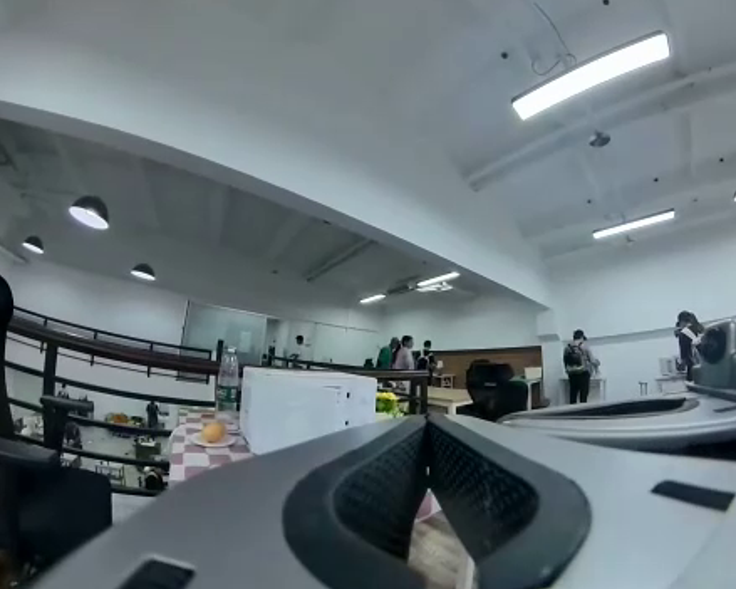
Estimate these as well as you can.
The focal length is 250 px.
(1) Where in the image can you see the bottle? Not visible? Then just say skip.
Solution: x=230, y=381
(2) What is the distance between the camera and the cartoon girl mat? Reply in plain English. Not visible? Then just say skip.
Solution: skip
